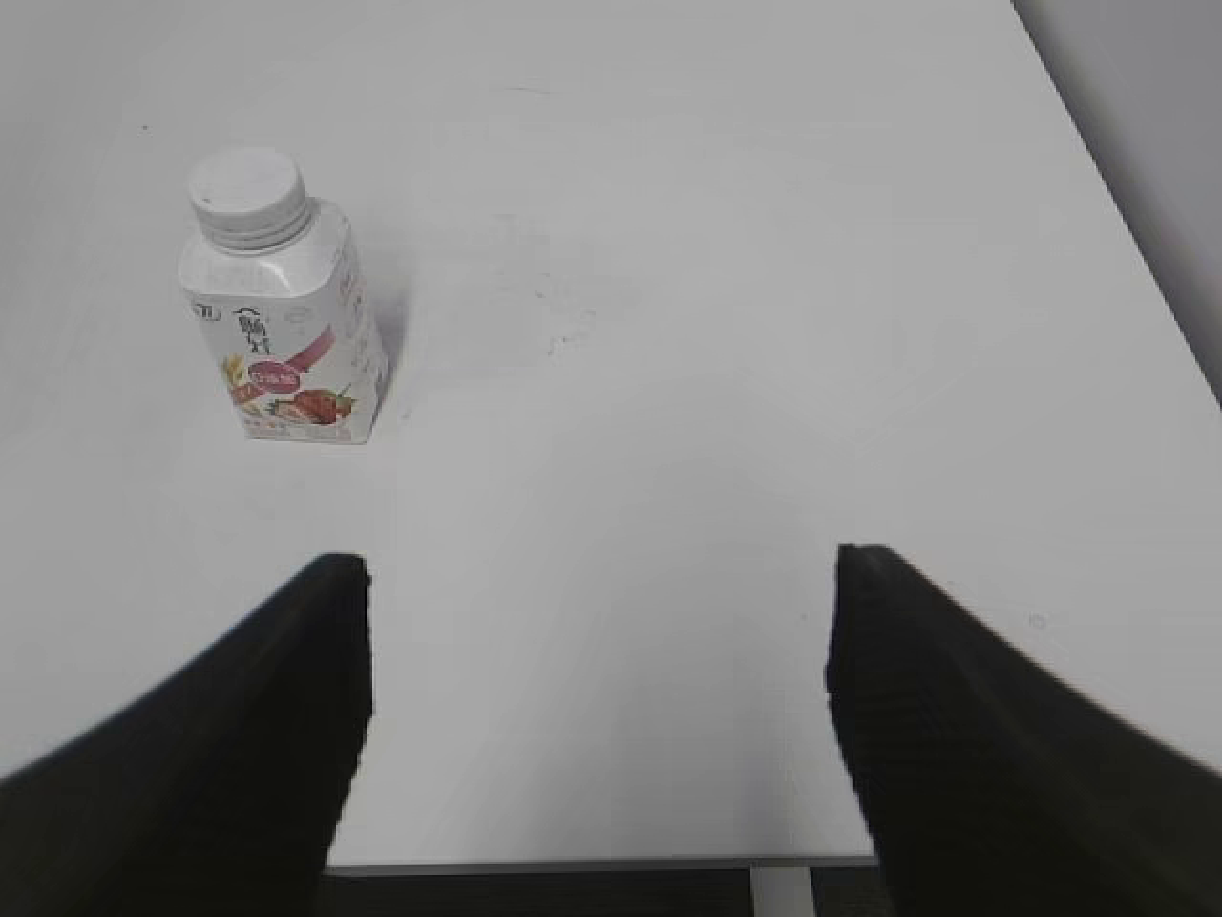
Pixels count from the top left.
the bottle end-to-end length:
126mm
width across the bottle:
63mm
